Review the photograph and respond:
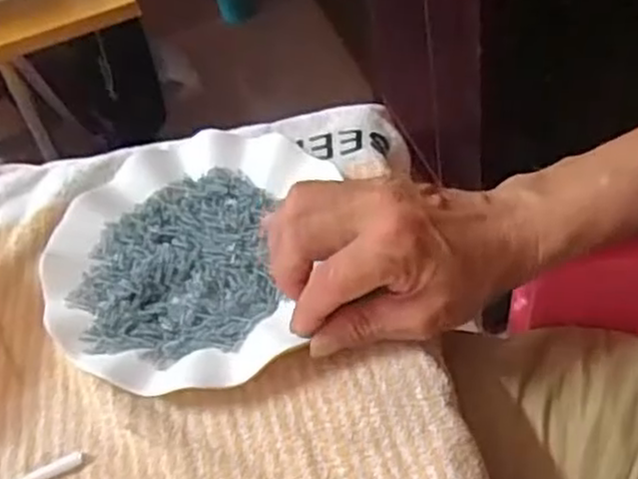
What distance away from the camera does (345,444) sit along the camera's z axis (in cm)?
36.6

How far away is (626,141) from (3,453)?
1.242ft

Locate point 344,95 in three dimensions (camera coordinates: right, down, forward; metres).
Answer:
(0.058, -0.320, 1.660)

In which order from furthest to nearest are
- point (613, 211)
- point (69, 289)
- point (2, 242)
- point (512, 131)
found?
1. point (512, 131)
2. point (2, 242)
3. point (69, 289)
4. point (613, 211)

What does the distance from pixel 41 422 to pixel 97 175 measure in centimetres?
18.2

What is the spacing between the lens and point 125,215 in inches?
18.36

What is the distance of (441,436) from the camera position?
360 mm

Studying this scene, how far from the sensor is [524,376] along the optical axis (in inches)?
16.61

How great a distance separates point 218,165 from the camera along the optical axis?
487mm

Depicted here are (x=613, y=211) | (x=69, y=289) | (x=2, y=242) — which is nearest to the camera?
(x=613, y=211)

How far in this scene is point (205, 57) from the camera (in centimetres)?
152.8

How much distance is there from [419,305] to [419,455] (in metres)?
0.07

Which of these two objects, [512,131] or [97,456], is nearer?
[97,456]

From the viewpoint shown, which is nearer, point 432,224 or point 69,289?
point 432,224

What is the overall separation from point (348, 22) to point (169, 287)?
1.34 m

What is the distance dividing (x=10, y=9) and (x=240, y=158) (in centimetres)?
33.2

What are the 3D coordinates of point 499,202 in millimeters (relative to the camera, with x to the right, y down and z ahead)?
(97, -20, 387)

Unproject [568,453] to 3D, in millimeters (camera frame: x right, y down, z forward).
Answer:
(141, 121, 399)

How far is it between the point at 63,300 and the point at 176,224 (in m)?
0.08

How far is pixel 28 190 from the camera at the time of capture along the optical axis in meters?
0.52

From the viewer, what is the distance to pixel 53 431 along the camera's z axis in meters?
0.40

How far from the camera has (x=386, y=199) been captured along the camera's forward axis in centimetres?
35.7

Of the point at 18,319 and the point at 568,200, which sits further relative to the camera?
the point at 18,319
